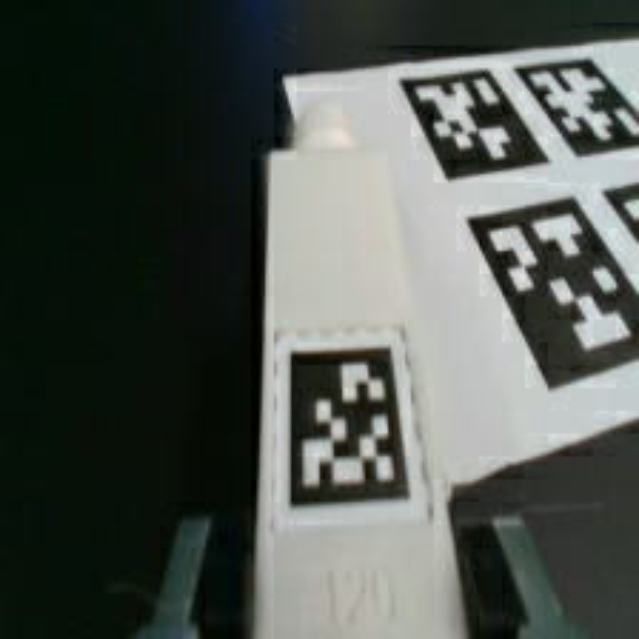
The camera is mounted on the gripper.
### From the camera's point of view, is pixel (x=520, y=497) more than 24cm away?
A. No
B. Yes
A

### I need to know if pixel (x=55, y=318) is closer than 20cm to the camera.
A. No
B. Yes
B

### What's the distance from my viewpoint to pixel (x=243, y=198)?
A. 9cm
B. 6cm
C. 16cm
C

